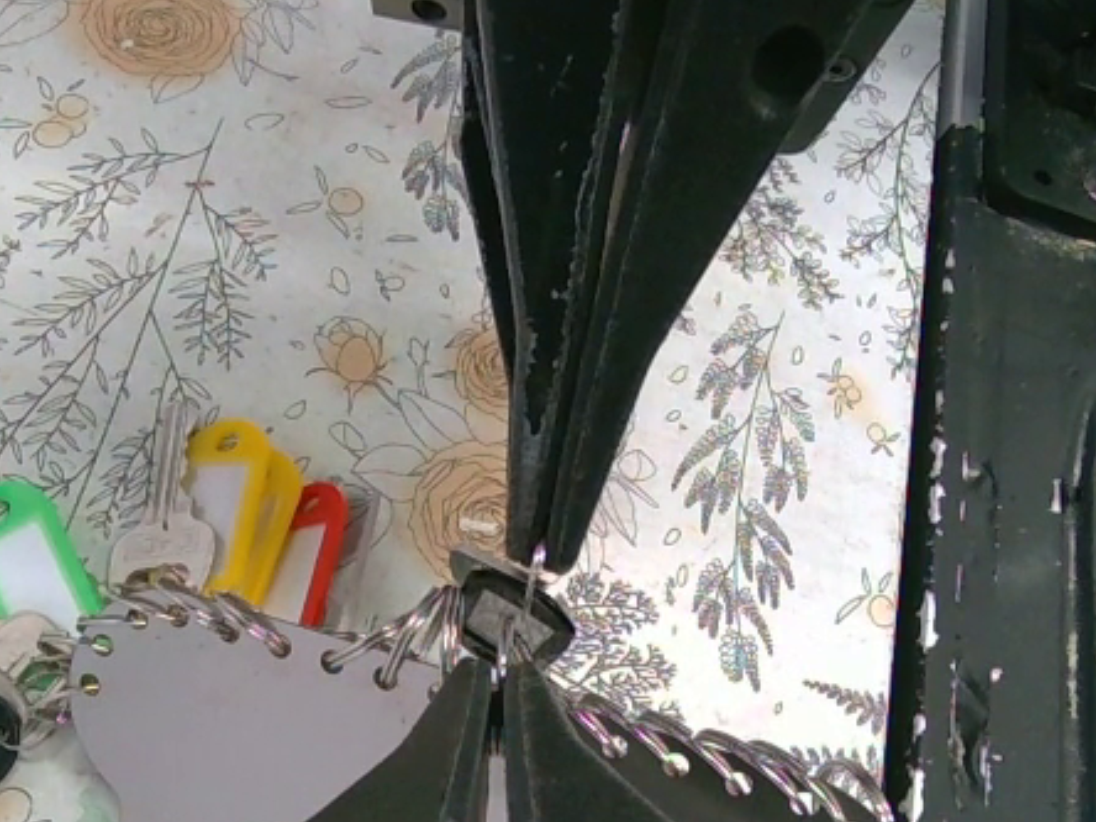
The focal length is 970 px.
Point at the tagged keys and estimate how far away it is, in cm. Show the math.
Pixel: (245, 517)
Endpoints: (191, 497), (292, 522)
Size in the image = sqrt((292 - 191)^2 + (522 - 497)^2) = 104 px
True size ≈ 2.5 cm
Depth = focal length * true size / size in the image = 970 * 2.5 / 104 = 23.3 cm
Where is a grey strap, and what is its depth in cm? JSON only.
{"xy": [215, 731], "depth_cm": 17.0}
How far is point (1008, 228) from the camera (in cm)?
29.9
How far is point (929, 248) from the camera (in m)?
0.297
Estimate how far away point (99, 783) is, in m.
0.194
